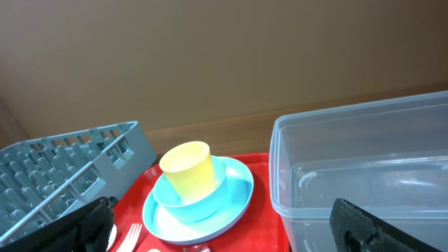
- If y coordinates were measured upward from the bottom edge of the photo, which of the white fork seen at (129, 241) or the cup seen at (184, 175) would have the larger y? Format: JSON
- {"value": "the cup"}
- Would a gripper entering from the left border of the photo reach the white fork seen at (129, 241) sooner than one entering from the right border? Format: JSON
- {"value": "yes"}
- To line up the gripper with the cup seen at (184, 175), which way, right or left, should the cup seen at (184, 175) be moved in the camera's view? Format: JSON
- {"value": "right"}
